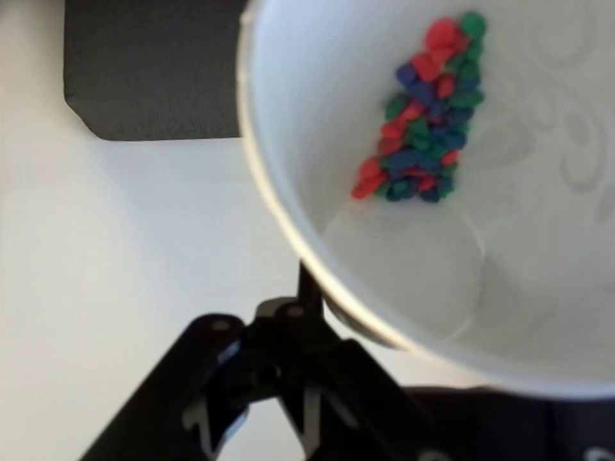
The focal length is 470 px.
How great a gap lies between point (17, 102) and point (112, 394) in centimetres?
95.8

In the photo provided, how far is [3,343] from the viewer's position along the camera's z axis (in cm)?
138.2

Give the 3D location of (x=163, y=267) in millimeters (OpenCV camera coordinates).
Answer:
(-430, 110, 1409)

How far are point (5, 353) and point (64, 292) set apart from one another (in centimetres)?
23.5

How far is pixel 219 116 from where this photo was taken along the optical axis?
135.4 centimetres

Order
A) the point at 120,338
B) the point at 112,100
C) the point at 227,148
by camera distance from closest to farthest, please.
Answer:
the point at 112,100 → the point at 120,338 → the point at 227,148

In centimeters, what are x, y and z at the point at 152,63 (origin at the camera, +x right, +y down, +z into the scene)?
(-40.2, -43.4, 123.2)

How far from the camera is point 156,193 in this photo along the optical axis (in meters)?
1.455

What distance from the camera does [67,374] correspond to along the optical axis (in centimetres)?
135.8

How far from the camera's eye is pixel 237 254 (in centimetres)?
141.6

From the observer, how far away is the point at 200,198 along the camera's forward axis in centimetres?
145.4

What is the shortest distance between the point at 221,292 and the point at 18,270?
1.998ft

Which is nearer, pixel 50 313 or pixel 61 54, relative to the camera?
pixel 50 313

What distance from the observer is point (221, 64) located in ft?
4.023

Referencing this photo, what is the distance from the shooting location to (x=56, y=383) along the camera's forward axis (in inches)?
53.37

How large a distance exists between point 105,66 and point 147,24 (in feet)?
0.516

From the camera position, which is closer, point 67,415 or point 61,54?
point 67,415

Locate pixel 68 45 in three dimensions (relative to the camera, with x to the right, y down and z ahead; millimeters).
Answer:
(-626, -485, 1246)

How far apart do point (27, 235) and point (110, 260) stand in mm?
268

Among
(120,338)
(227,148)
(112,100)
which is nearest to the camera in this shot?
(112,100)

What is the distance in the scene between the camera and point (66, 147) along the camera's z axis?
1.480 m

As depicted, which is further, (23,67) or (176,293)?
(23,67)

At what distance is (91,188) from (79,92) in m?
0.323
